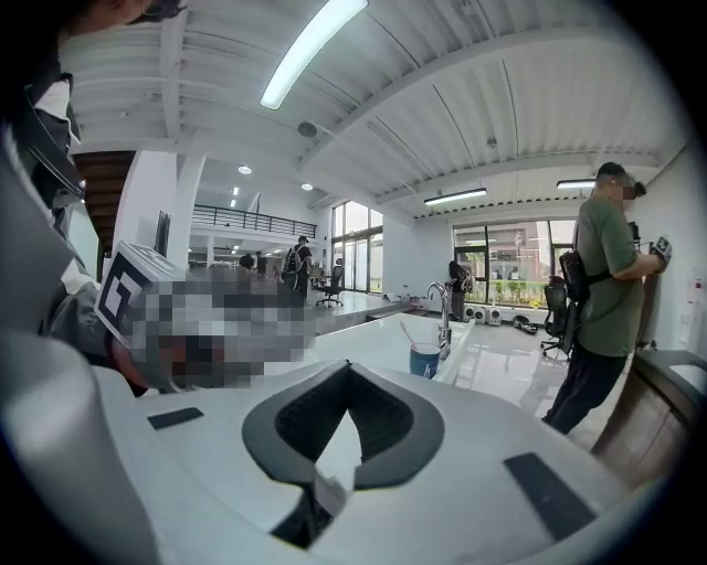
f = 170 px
cup visible?
yes
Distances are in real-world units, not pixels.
dist point (468, 195) to point (378, 161)?
around 1.60 m
Please report the distance between the lens and point (423, 234).
around 4.42 m
